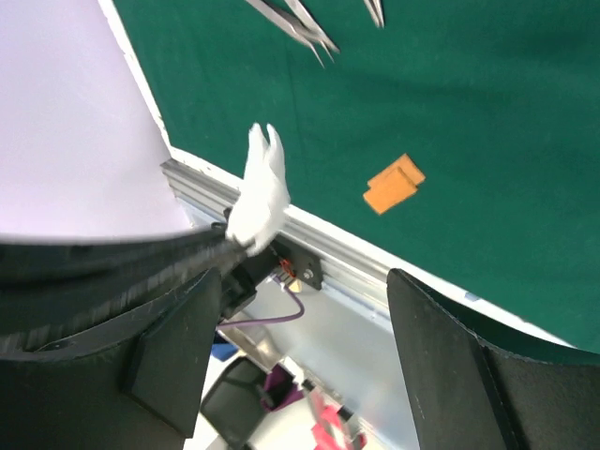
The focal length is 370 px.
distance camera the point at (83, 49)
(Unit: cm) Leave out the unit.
52.6
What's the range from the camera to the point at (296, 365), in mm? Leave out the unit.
893
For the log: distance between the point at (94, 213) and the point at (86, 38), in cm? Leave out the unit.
27.4
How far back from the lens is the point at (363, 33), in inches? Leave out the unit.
9.7
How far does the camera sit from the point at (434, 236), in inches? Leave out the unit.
12.5
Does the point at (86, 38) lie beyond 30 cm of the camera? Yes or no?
yes
